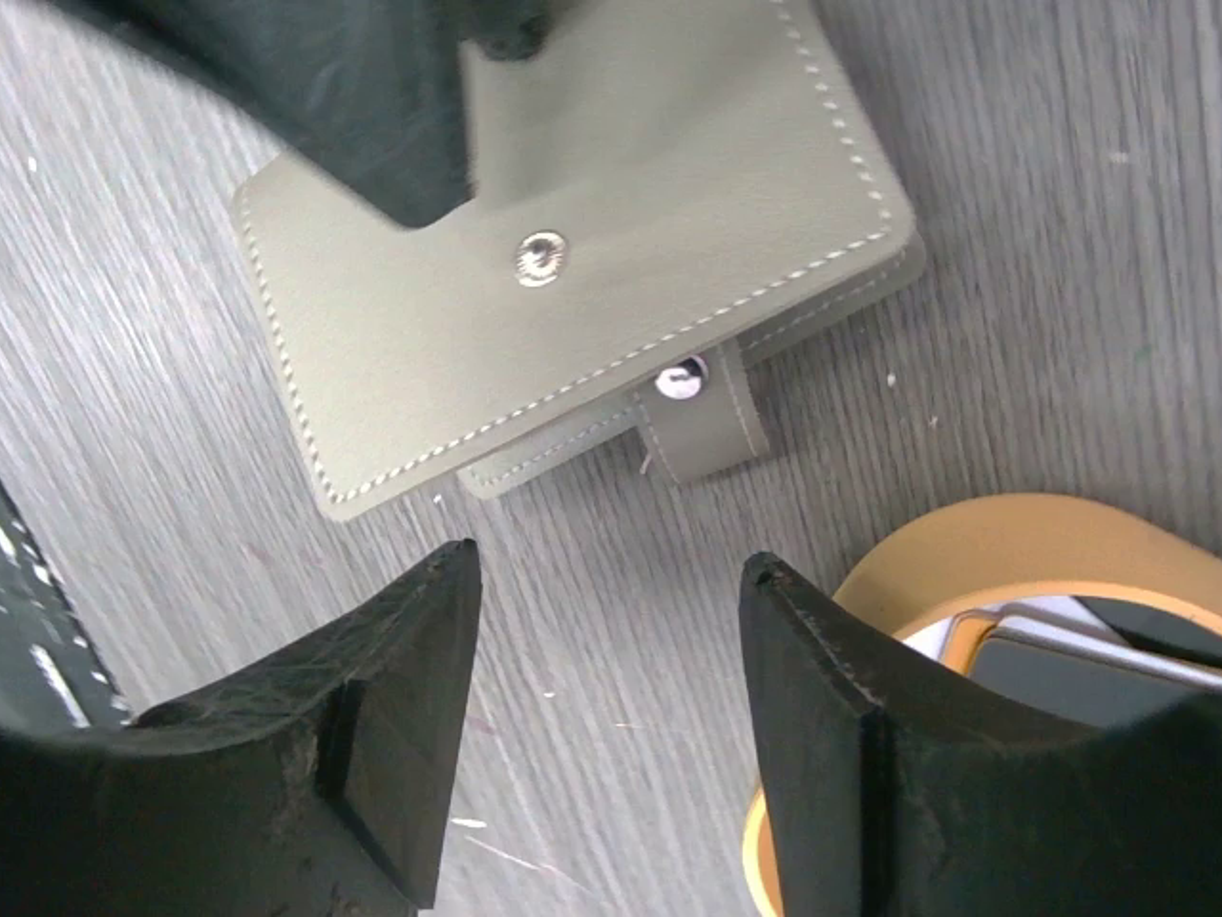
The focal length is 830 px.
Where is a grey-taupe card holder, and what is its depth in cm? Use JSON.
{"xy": [684, 220], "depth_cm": 12.3}
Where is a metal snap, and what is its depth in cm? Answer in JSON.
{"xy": [684, 386], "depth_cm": 14.7}
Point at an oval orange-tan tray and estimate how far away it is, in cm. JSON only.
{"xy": [999, 549], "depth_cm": 13.5}
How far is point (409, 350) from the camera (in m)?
0.136
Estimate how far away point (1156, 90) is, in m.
0.131
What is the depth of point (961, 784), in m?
0.054
